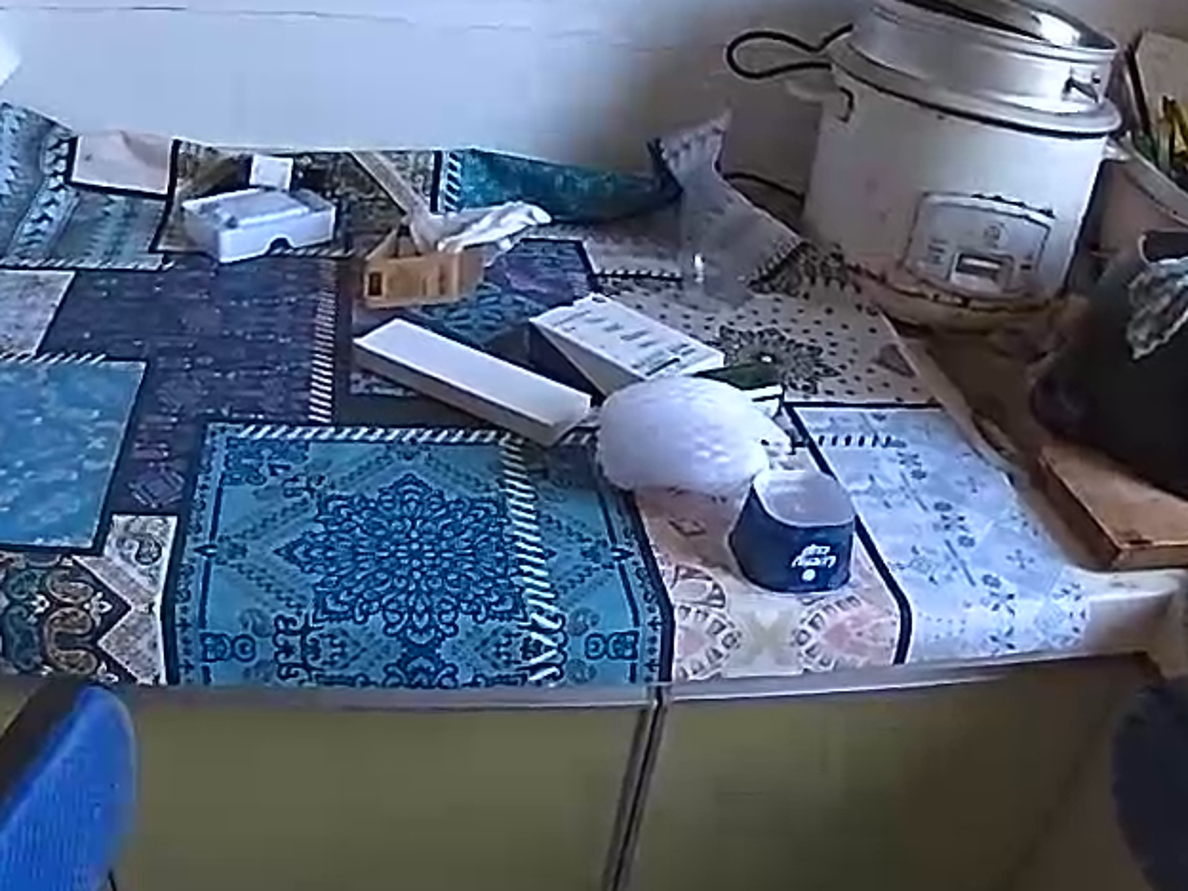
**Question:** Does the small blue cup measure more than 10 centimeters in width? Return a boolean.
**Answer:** false

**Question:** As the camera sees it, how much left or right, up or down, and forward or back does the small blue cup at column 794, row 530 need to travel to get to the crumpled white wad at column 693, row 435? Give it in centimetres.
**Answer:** left by 5.1 centimeters, then up by 4.8 centimeters, then forward by 4.3 centimeters

